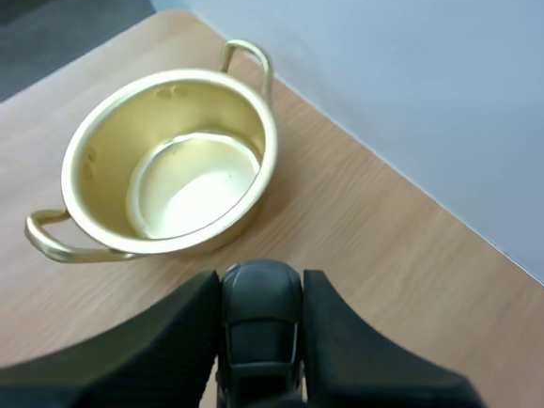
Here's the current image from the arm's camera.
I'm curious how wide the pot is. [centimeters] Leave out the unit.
18.0
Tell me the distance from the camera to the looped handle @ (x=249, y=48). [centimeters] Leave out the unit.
30.5
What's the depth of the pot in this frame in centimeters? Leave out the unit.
34.7
